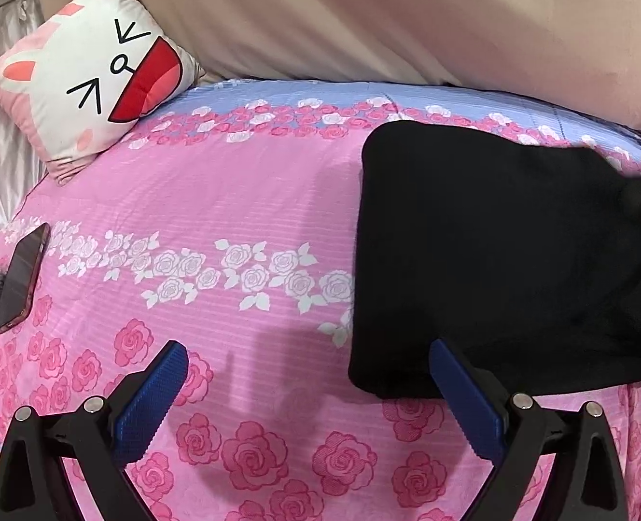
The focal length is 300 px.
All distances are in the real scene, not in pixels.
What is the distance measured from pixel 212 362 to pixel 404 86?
492 mm

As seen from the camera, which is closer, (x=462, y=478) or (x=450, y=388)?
(x=450, y=388)

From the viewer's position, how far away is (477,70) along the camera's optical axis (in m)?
0.353

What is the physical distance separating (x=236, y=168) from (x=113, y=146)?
337 millimetres

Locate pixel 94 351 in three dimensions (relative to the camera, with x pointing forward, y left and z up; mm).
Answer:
(178, 176, -74)

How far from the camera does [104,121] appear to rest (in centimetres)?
38.0

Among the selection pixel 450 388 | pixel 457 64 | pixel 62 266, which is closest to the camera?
pixel 450 388

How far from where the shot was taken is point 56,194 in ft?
1.135

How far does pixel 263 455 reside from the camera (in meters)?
0.138

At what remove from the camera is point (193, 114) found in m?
0.444

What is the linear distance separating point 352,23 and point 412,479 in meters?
0.528

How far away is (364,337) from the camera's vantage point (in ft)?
0.500

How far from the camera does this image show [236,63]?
462 mm

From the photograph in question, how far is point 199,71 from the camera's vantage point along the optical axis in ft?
1.631

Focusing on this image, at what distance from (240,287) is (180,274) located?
0.057 m

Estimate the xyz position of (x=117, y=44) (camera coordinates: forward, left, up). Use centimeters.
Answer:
(32.6, 35.1, 37.9)

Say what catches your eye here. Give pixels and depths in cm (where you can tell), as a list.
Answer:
- beige curtain (405, 7): 28.9 cm
- cat-face pillow (91, 80): 32.2 cm
- pink rose bedspread (231, 210): 26.6 cm
- phone (21, 278)

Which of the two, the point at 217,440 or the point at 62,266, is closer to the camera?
the point at 217,440
